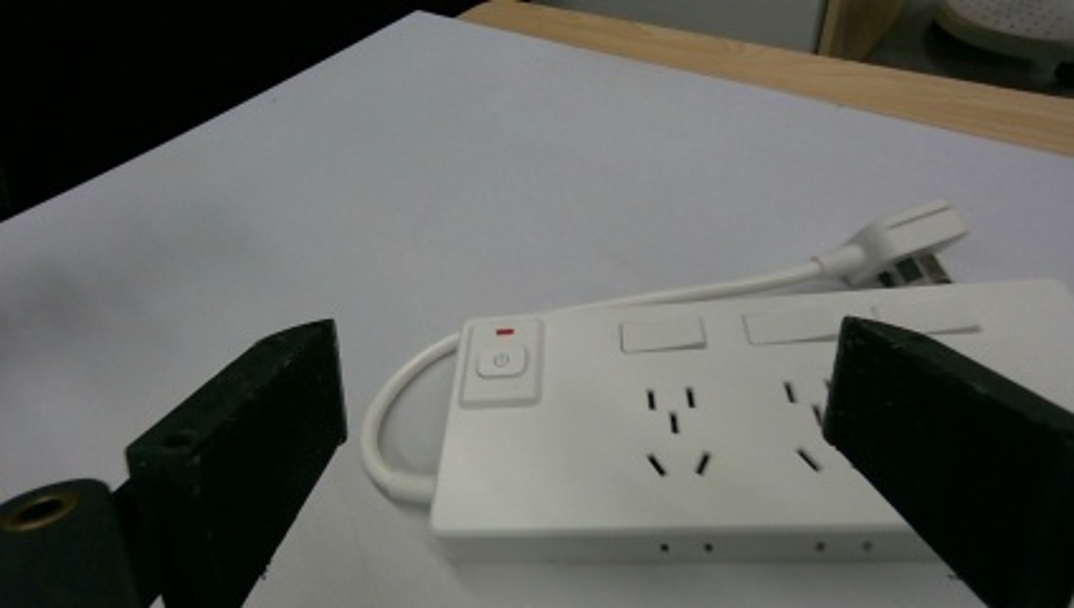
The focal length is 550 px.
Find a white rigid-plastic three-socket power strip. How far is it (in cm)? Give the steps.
Position in the image: (637, 449)
Endpoints: (746, 300), (759, 558)
Span in pixels = sqrt((759 - 746)^2 + (558 - 300)^2) = 258 px
Actual span ≈ 8.7 cm
Depth = focal length * actual span / span in pixels = 550 * 8.7 / 258 = 18.5 cm
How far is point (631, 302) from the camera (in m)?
0.224
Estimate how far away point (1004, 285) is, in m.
0.188
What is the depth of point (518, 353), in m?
0.202
